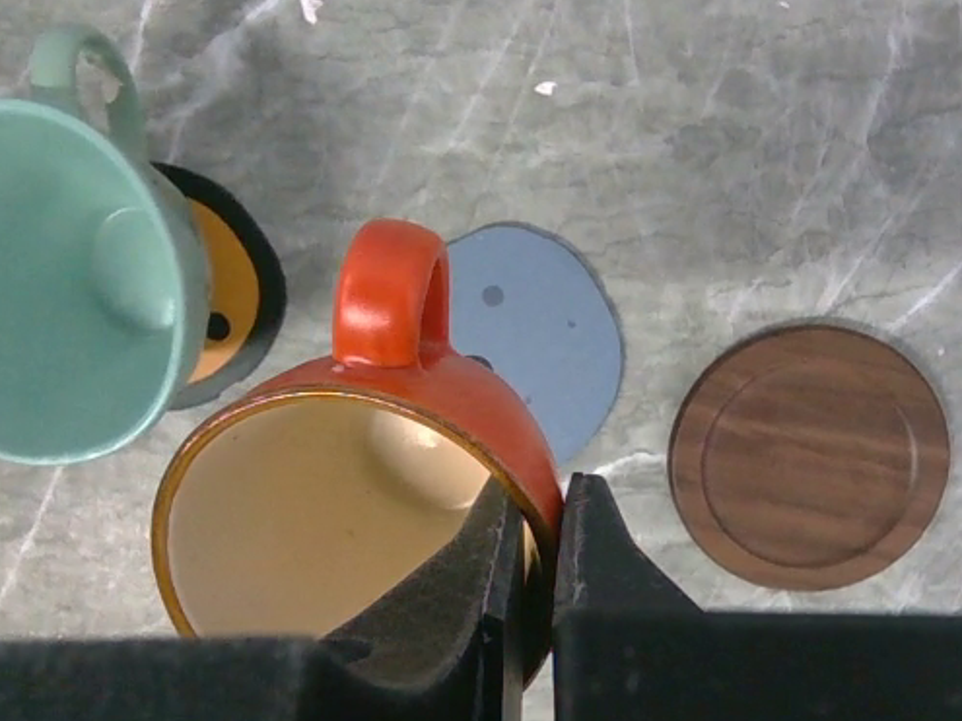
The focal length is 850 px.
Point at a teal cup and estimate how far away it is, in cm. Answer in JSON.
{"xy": [12, 282], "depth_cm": 24.8}
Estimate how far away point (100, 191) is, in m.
0.259
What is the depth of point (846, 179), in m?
0.261
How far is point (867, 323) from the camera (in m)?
0.270
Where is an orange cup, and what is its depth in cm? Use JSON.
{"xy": [331, 506], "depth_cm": 14.6}
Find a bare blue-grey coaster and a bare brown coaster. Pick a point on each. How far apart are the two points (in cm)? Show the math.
Bare blue-grey coaster: pixel (547, 323), depth: about 27.3 cm
Bare brown coaster: pixel (807, 457), depth: about 27.4 cm
Gap across the image: about 9.5 cm
Depth gap = 27.4 - 27.3 = 0.1 cm
Distance = sqrt(gap across the image^2 + depth gap^2) = sqrt(9.5^2 + 0.1^2) = 9.5 cm
